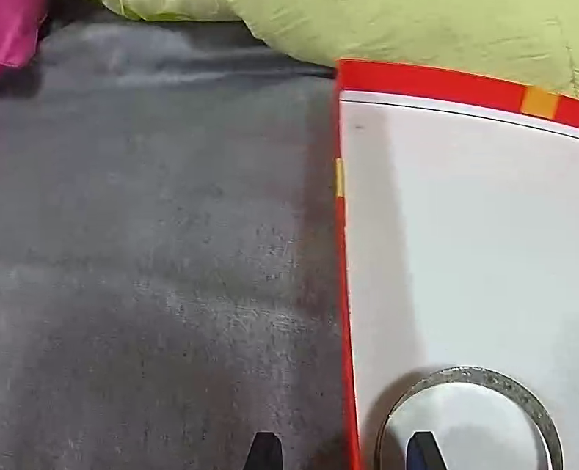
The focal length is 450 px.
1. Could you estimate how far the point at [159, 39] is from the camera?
About 0.352 metres
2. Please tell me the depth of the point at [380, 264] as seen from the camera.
About 0.179 metres
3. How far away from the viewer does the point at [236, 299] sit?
About 0.174 metres
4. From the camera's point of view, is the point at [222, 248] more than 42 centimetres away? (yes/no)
No
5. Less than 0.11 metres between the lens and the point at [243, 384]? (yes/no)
No
